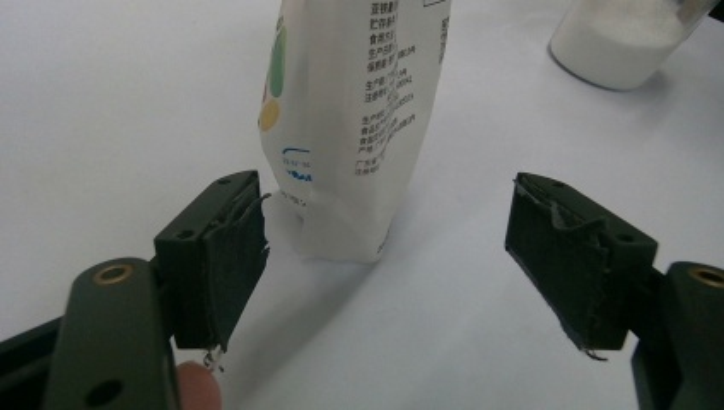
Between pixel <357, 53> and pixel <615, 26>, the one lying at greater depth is pixel <615, 26>.
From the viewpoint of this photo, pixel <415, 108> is 11 cm away.
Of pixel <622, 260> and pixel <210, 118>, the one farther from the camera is pixel <210, 118>.
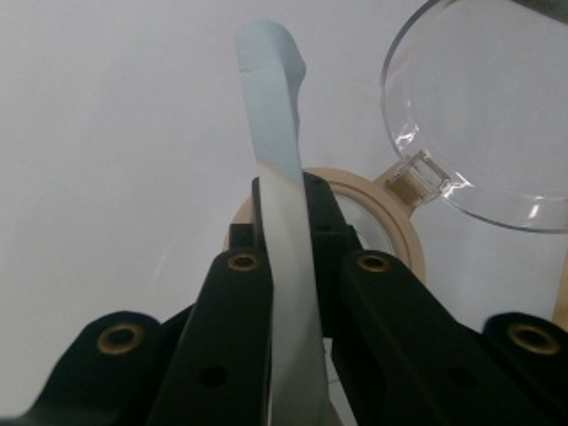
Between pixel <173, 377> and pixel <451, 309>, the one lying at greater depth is pixel <451, 309>.
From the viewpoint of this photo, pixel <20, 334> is 21 cm away.
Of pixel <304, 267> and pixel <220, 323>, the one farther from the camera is pixel <304, 267>.
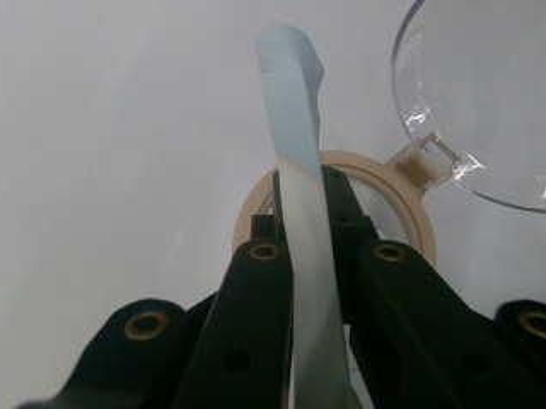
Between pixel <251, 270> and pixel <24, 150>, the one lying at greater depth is pixel <24, 150>.
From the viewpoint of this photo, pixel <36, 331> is 21 cm away.
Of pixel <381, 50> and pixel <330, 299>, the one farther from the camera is pixel <381, 50>.
